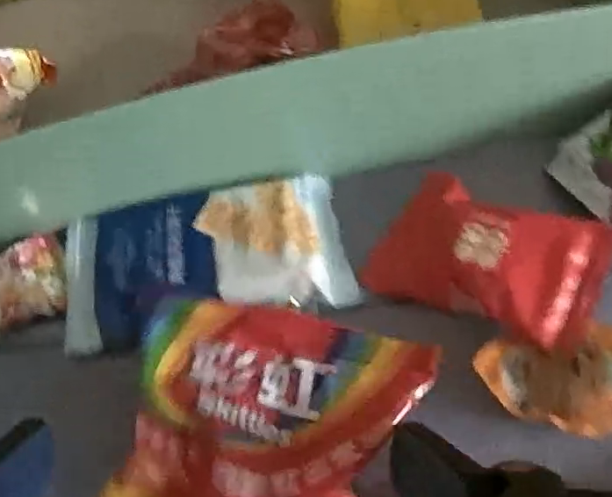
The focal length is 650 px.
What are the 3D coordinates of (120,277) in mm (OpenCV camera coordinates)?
(-62, 9, 212)

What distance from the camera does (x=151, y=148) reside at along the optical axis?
20.8 cm

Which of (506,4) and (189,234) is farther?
(506,4)

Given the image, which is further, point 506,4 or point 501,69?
point 506,4

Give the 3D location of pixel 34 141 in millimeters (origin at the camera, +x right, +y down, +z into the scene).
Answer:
(-86, -35, 195)

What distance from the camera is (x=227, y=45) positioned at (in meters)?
0.25

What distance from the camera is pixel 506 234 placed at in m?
0.19

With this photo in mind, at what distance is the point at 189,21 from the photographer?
293mm

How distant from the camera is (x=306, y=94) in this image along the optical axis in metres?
0.20

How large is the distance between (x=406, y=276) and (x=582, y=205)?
71mm

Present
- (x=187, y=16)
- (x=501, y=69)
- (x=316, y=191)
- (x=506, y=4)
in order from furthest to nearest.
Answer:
(x=187, y=16) > (x=506, y=4) > (x=316, y=191) > (x=501, y=69)

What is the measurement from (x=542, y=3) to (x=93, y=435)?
0.25 metres

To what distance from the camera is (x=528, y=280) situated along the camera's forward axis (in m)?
0.18

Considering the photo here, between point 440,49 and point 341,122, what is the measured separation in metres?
0.04

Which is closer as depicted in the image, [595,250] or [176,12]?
[595,250]

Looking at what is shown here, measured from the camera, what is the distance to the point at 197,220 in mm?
218

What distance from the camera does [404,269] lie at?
204 mm

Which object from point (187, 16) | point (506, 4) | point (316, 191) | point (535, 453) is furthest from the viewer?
point (187, 16)

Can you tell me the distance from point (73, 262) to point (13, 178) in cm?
3.7

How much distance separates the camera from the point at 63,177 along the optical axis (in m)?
0.21

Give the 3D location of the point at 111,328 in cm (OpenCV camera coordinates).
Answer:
(-6.4, 2.6, 20.7)

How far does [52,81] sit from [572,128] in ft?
0.71

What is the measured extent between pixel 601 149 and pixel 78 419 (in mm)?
198
